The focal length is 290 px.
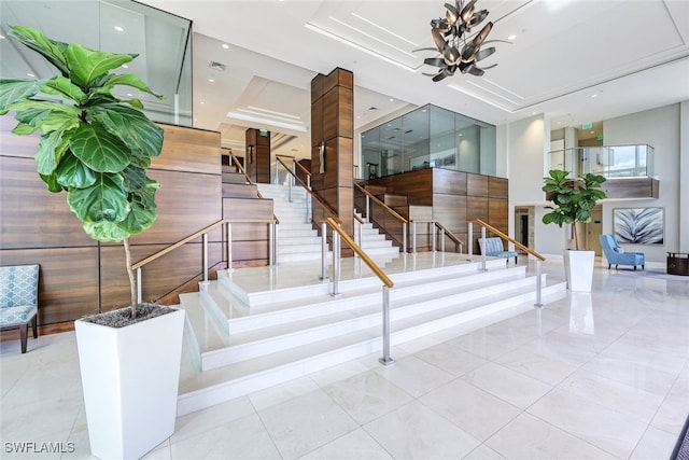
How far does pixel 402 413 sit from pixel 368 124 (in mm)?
10536

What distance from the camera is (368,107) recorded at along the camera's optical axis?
954 centimetres

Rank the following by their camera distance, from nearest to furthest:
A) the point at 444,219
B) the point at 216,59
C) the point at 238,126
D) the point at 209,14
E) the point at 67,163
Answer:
1. the point at 67,163
2. the point at 209,14
3. the point at 216,59
4. the point at 444,219
5. the point at 238,126

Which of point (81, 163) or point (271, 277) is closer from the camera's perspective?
point (81, 163)

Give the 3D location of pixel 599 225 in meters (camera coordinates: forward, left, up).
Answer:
(13.27, -11.60, 0.20)

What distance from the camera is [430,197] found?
858 centimetres

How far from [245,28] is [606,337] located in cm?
723

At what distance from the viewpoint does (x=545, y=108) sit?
952 centimetres

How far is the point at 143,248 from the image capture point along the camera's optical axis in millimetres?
4215

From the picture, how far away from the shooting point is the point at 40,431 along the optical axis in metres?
2.00

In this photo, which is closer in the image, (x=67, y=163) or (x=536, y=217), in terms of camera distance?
(x=67, y=163)

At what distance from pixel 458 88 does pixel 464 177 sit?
2776 millimetres

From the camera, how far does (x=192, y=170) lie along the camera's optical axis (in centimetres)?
464

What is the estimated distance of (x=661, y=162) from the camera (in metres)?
9.59

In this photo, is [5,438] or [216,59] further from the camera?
[216,59]

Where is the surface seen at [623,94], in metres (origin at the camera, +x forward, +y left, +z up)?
(8.46, -8.11, 3.94)

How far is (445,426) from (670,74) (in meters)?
10.4

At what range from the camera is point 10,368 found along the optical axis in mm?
2834

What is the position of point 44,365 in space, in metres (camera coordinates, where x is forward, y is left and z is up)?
(2.89, 2.98, -1.35)

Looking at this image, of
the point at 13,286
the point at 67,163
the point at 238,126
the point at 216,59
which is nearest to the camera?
the point at 67,163

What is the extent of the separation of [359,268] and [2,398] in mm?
4135

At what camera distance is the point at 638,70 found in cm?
704

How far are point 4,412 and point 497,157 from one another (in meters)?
13.0
